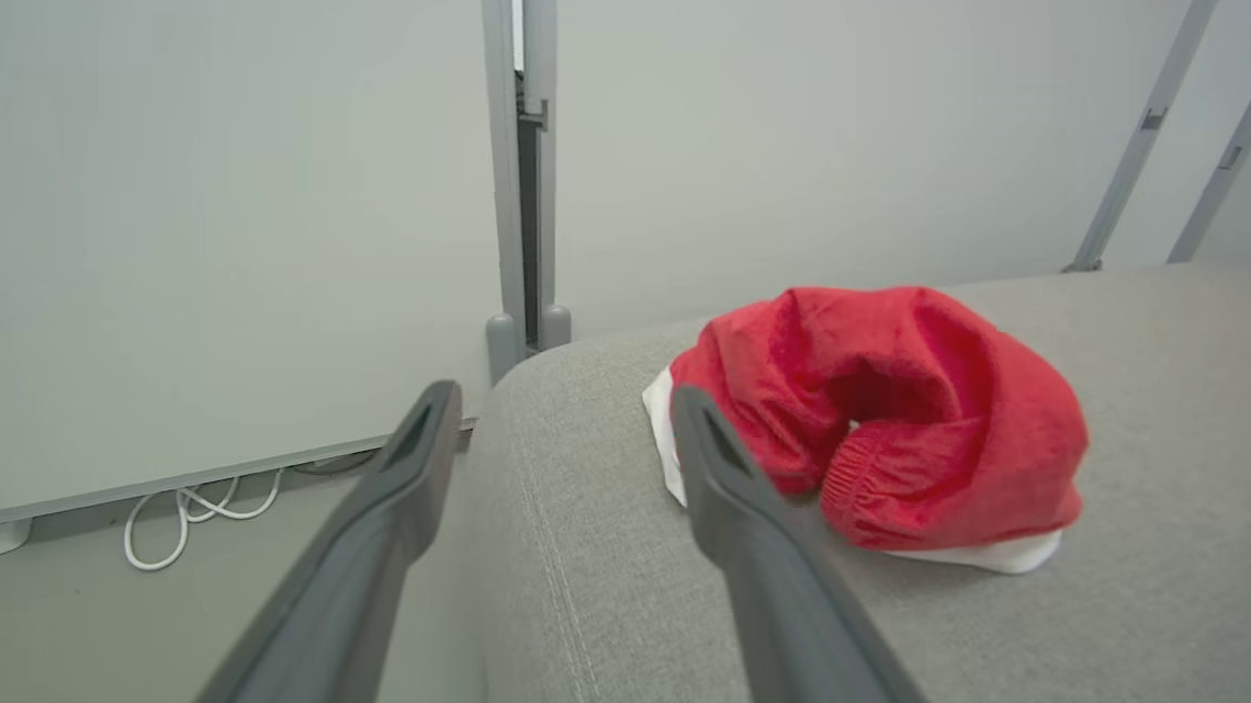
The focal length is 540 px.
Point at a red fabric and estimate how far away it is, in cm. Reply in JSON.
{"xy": [948, 476], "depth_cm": 18.8}
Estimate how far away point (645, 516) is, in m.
0.27
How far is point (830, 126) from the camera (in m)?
0.71
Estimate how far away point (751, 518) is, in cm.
7.4
